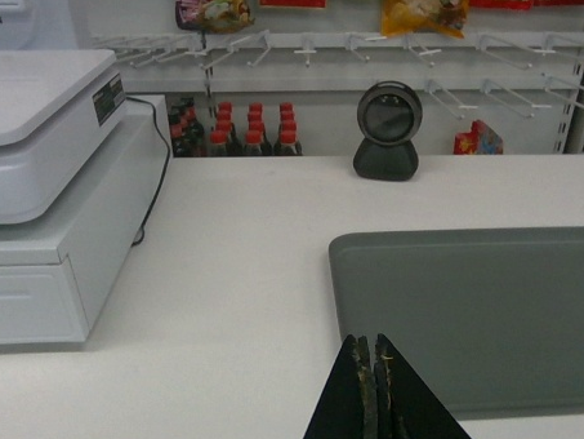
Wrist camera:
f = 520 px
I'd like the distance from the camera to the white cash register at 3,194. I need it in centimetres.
39.3 cm
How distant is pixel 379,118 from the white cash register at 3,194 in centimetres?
49.7 cm
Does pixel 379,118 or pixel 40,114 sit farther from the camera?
pixel 379,118
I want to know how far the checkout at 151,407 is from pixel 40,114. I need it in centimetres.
24.6 cm
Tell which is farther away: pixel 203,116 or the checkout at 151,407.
pixel 203,116
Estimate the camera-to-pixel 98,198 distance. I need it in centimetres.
49.3 cm
